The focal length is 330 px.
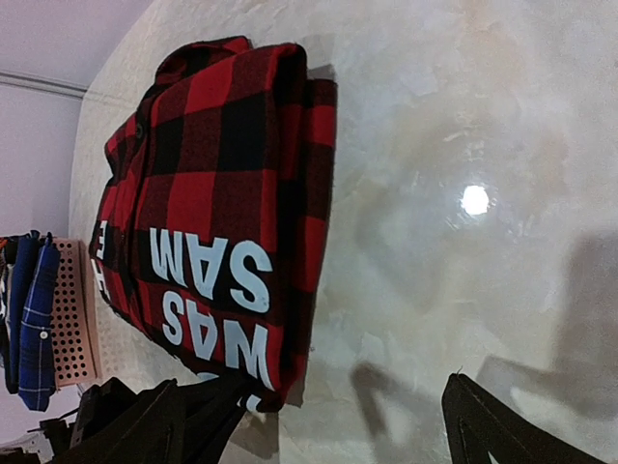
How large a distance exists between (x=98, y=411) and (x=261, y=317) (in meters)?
0.120

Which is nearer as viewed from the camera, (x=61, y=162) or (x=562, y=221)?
(x=562, y=221)

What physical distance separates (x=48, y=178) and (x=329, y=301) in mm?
798

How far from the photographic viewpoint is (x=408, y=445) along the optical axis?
0.134 meters

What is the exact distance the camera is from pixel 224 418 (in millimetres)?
163

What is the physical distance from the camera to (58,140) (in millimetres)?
633

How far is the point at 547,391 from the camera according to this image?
9.8 cm

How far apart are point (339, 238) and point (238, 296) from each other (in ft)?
0.194

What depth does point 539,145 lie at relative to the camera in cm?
10.6

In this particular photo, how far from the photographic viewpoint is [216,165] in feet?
0.553

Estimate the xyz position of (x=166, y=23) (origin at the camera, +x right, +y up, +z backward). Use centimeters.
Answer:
(-18.1, 26.0, -33.1)

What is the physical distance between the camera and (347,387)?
0.158 meters

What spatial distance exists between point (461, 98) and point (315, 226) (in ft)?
0.307

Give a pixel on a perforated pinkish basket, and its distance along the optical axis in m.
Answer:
[71,309], 0.477 m

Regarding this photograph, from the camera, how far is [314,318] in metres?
0.173

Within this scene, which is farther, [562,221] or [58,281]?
[58,281]

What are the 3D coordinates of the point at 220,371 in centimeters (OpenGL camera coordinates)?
(-5.6, -8.7, -18.6)

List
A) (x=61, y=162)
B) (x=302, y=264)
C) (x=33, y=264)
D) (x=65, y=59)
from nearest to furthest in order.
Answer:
(x=302, y=264)
(x=33, y=264)
(x=65, y=59)
(x=61, y=162)
